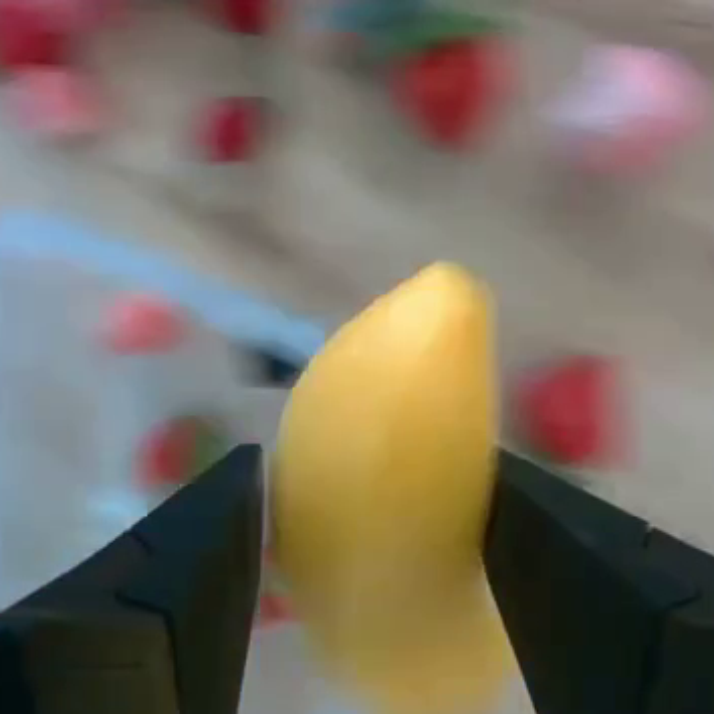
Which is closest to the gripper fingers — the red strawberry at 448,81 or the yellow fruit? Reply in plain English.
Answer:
In the comparison of the red strawberry at 448,81 and the yellow fruit, the gripper's nearest is the yellow fruit.
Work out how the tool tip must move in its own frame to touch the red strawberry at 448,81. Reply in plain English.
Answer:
The hand-frame displacement from the fingertips to the red strawberry at 448,81 is 2.5 cm right, 6.5 cm up and 10.3 cm forward.
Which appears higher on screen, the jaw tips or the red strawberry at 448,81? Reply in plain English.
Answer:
The red strawberry at 448,81 is higher in the photo.
